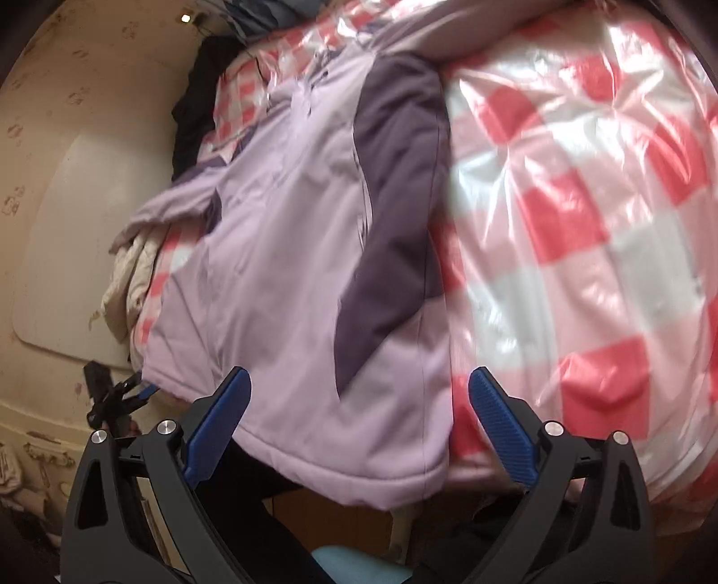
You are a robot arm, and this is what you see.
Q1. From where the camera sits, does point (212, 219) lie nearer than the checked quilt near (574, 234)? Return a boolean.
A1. False

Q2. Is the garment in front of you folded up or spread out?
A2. Spread out.

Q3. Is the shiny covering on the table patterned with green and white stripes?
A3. No, red and white checks.

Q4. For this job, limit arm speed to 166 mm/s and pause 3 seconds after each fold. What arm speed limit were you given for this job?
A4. 166 mm/s.

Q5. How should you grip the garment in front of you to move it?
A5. Pinch the fabric gently near an edge and lift slowly so it doesn't bunch up or drag.

